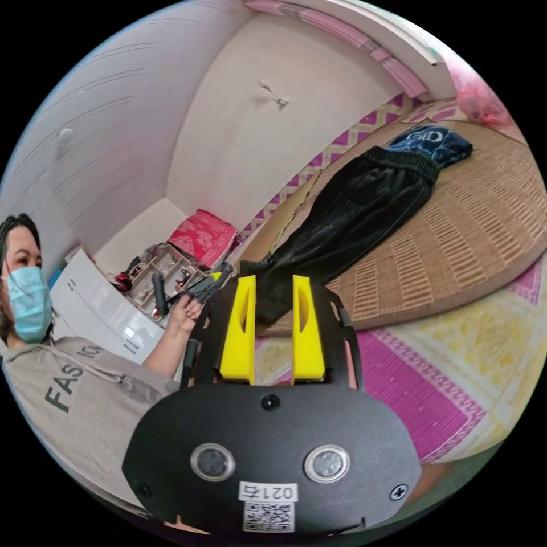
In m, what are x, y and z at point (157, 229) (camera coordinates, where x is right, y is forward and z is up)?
(-2.954, 3.381, 1.324)

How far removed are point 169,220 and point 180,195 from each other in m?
0.712

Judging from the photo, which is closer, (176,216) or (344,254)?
(344,254)

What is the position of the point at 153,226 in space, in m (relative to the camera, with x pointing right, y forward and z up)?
(-3.063, 3.329, 1.399)

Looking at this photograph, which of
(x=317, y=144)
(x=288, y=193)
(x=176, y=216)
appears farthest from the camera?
(x=176, y=216)

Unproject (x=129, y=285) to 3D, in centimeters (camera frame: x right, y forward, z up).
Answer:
(-290.7, 250.5, -6.9)

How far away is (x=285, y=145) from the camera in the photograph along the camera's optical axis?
6.852 feet

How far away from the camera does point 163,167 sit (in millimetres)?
2701

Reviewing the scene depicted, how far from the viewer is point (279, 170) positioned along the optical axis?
8.029 feet

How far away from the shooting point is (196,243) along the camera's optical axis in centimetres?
336.9

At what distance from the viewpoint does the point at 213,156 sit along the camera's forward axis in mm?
2556

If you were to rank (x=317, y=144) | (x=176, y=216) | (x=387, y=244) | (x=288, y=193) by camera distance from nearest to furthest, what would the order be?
(x=387, y=244) < (x=317, y=144) < (x=288, y=193) < (x=176, y=216)

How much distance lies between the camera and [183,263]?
350.7 centimetres

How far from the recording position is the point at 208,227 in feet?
11.747

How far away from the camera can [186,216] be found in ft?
12.902

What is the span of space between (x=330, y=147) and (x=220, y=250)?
9.615 ft

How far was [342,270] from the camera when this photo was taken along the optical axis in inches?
14.57

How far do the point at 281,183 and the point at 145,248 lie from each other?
3356mm

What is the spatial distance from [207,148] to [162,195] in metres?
2.083

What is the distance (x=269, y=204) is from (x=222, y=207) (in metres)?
1.221

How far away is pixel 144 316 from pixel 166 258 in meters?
1.596

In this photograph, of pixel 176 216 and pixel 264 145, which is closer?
pixel 264 145

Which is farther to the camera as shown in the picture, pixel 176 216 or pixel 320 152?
pixel 176 216
